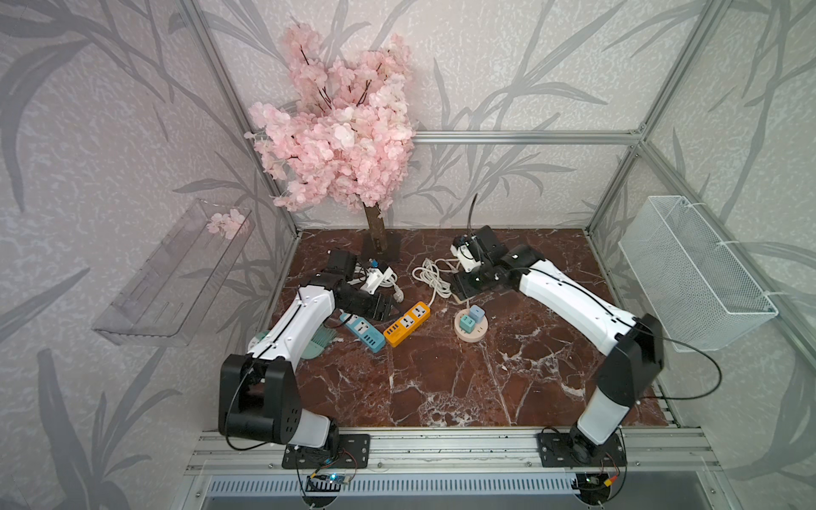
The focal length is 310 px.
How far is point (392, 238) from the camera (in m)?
1.202
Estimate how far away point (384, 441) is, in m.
0.784
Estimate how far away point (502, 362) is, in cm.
89.7
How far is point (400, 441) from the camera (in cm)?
77.9
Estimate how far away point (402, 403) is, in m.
0.826
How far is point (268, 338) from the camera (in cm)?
47.9
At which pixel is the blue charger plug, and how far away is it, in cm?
(476, 314), 92.2 cm
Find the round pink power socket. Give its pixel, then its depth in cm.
(480, 330), 92.8 cm
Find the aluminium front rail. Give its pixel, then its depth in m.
(394, 450), 0.765 m
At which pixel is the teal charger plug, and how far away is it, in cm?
(466, 324), 89.4 cm
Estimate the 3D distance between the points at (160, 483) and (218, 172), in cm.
73.0
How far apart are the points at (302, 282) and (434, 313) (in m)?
0.487
